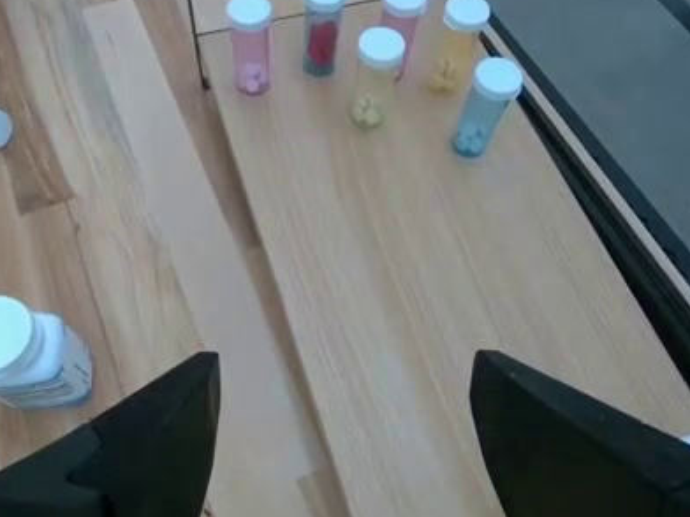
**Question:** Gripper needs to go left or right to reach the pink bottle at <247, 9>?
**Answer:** Left, judging by the image.

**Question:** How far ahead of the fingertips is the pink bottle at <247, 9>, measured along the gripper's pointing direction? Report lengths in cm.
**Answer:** 27.6 cm in the pointing direction.

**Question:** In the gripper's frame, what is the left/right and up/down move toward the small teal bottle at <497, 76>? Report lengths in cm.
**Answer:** The gripper should go 9.9 cm to the right and 5.0 cm up.

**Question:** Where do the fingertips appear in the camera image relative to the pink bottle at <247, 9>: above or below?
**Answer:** The fingertips appear below the pink bottle at <247, 9> in the camera image.

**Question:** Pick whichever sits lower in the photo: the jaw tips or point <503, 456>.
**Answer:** In the photo, point <503, 456> appears lower than the jaw tips.

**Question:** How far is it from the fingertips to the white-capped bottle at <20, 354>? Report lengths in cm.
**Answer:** 21.5 cm away.

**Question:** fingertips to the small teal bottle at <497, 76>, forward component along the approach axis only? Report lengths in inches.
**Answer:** 9.5 in along the approach axis.

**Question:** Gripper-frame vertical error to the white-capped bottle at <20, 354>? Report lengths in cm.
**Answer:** It's 7.2 cm down in the gripper's frame.

